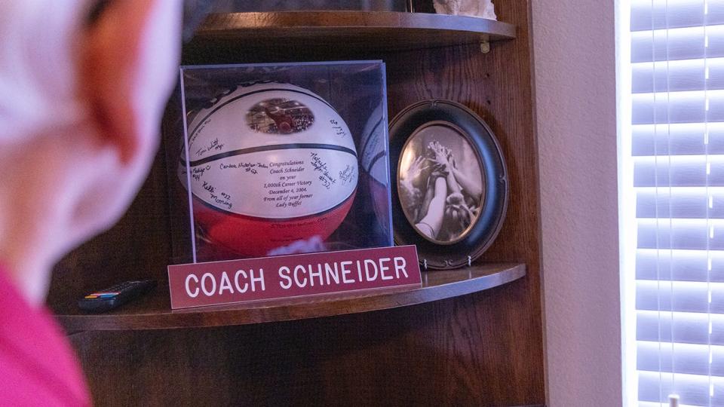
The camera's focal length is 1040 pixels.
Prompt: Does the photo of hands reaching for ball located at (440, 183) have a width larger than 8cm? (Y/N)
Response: Y

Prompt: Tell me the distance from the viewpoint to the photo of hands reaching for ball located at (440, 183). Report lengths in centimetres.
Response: approx. 163.5cm

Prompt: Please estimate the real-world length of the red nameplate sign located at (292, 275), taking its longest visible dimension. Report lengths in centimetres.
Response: approx. 32.3cm

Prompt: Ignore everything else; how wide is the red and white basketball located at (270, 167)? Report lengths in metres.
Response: approx. 0.229m

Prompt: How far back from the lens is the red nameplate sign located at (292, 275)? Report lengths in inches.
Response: approx. 53.2in

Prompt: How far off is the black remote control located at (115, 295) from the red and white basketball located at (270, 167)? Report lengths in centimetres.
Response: approx. 25.8cm

